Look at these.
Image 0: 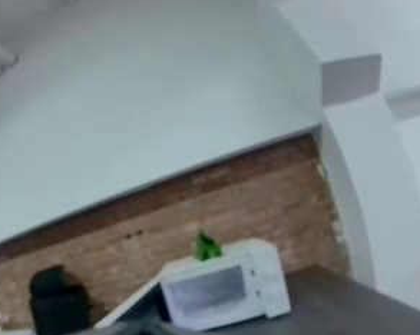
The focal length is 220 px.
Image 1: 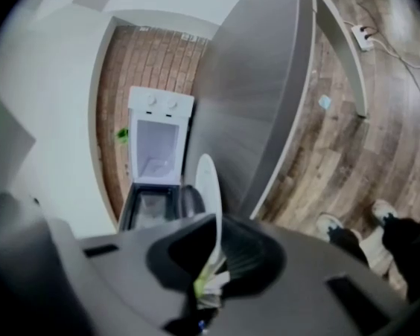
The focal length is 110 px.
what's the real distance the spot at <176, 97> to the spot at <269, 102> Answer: about 0.398 meters
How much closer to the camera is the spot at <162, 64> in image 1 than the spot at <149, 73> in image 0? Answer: 0.636 meters
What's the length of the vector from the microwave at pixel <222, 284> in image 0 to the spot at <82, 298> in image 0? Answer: about 0.754 meters
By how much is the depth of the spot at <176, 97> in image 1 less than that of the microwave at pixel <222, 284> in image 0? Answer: 0.567 meters
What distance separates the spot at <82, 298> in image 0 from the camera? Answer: about 0.865 meters
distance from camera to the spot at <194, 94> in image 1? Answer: about 0.493 meters
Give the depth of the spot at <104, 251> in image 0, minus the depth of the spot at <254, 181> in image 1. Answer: 0.980 meters
